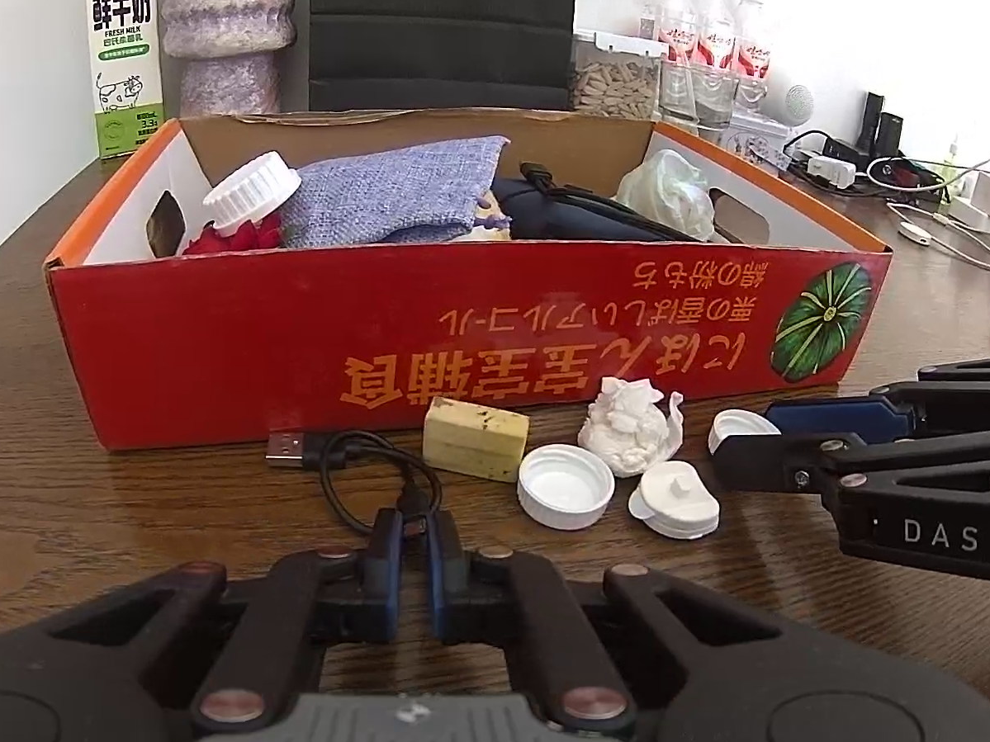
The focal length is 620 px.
**Depth of the white ribbed cap at column 262, row 184 from the viewer?
[A] 0.42 m
[B] 0.23 m**
[B]

**From where the camera stands, is the purple cloth at column 418, row 191 or the cardboard box at column 225, row 347 closer?
[A] the cardboard box
[B] the purple cloth**
[A]

**Before I go further, how long is the white ribbed cap at column 262, row 184?
[A] 0.13 m
[B] 0.26 m
[C] 0.07 m
[D] 0.04 m**
[D]

